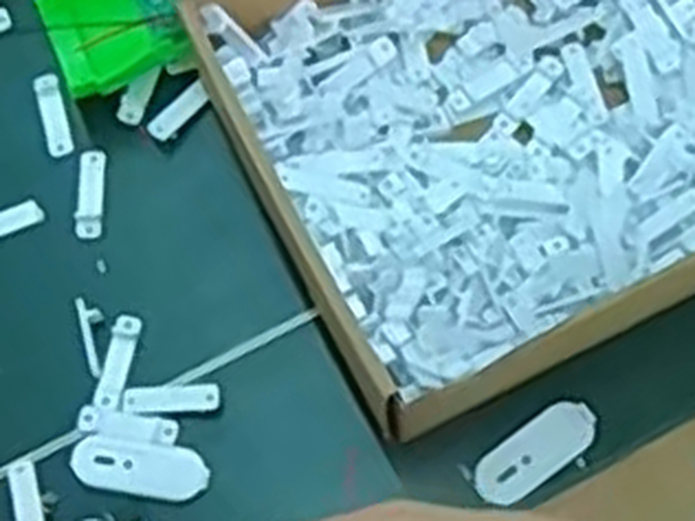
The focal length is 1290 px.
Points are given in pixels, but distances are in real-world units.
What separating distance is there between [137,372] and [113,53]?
12.5cm

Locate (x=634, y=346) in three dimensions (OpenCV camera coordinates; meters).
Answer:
(0.108, 0.032, 0.482)

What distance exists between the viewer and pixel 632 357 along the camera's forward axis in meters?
0.481

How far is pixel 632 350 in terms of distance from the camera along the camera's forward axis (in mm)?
482

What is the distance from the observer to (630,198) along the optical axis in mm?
479

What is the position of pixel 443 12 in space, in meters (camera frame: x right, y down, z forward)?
(0.039, -0.100, 0.523)

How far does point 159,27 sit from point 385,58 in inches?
3.52

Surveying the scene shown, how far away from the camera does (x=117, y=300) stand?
501 mm

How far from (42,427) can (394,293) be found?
14.2 cm

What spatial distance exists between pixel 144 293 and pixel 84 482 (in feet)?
0.251

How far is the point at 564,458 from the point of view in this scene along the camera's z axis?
469 mm

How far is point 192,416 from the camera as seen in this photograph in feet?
1.581

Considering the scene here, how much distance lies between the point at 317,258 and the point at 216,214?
0.072 m

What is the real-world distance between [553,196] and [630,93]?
5.2cm

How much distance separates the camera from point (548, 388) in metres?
0.479

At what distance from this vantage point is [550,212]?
0.488 metres

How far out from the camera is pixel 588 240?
0.474 metres

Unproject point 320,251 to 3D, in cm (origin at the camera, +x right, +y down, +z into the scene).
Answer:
(-1.0, -0.3, 45.7)
